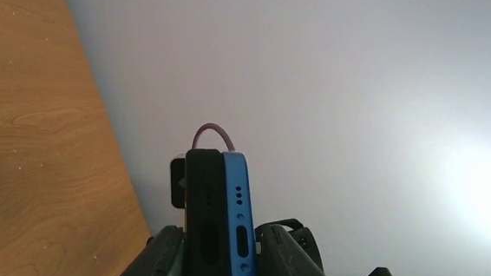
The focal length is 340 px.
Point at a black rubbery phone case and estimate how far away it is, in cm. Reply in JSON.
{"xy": [206, 268], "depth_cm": 8.3}
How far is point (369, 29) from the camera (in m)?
0.706
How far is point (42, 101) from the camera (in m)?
0.518
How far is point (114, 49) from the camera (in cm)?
76.9
